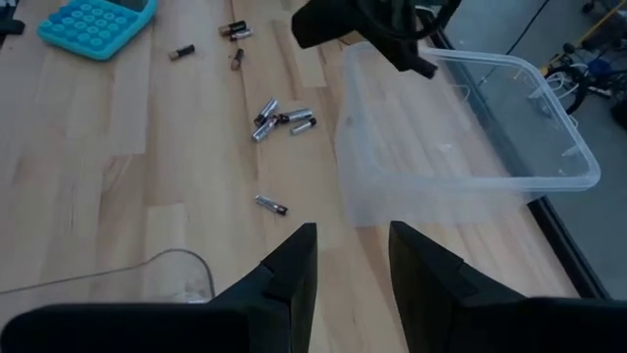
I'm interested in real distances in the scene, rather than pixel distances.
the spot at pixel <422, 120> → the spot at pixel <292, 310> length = 51.4 centimetres
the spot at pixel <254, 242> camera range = 37.6 centimetres
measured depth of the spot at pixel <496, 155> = 51.5 centimetres
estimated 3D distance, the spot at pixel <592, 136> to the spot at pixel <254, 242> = 234.3 centimetres
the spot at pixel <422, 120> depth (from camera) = 52.8 centimetres
